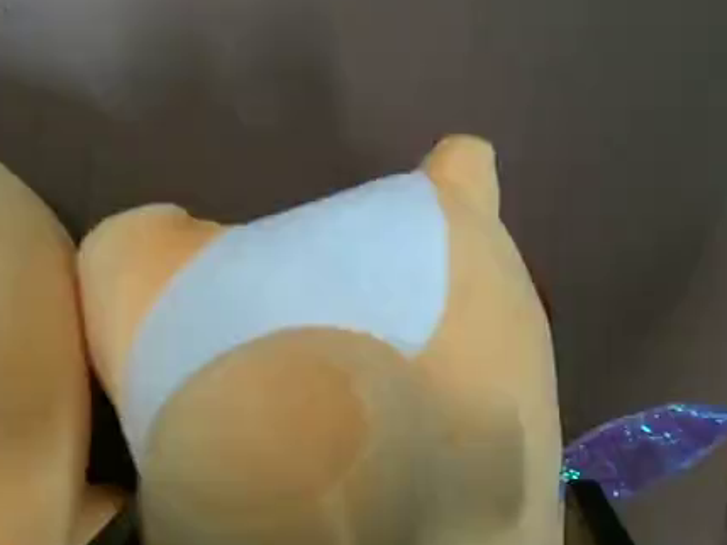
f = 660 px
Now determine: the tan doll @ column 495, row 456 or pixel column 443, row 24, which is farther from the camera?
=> pixel column 443, row 24
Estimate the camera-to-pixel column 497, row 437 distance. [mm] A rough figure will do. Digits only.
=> 128
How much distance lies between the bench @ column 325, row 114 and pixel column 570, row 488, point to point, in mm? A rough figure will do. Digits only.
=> no bench in this image
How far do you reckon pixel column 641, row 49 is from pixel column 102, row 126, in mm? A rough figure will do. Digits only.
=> 179
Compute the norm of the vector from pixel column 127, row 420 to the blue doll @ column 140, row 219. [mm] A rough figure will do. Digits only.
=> no blue doll in this image
